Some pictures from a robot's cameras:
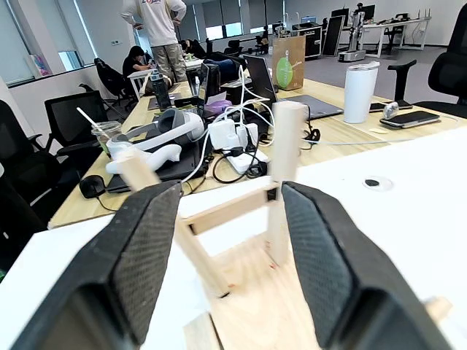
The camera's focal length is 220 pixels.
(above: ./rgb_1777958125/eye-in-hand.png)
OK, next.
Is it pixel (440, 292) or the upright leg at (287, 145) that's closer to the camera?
the upright leg at (287, 145)
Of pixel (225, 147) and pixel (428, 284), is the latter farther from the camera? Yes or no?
no
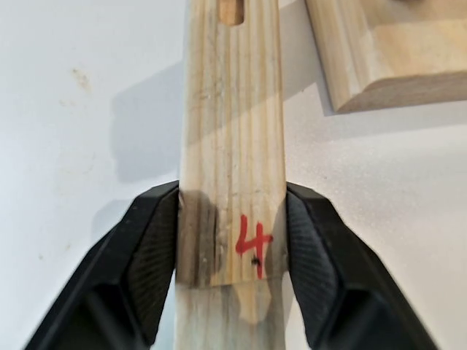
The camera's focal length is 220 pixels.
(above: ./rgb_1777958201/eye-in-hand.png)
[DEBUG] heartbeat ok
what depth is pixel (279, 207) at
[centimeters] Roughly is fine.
8cm
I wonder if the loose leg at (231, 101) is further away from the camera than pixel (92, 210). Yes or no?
no
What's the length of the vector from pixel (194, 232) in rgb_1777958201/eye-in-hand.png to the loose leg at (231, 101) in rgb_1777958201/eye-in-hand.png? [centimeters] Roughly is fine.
5cm
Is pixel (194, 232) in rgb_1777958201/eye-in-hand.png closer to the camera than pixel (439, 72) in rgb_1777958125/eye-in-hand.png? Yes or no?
yes
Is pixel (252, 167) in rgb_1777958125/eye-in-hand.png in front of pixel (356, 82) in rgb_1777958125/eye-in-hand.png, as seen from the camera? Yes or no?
yes
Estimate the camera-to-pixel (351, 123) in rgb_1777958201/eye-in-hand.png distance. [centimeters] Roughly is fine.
12cm
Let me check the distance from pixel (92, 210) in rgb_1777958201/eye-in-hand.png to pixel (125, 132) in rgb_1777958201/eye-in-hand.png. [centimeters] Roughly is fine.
4cm
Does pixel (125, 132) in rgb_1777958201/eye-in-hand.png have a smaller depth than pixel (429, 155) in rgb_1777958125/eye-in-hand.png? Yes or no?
yes
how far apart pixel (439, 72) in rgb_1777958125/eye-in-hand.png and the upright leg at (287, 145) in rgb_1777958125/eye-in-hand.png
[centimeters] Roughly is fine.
170cm
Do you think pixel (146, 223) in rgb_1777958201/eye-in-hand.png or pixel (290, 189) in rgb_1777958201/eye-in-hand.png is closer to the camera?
pixel (146, 223) in rgb_1777958201/eye-in-hand.png
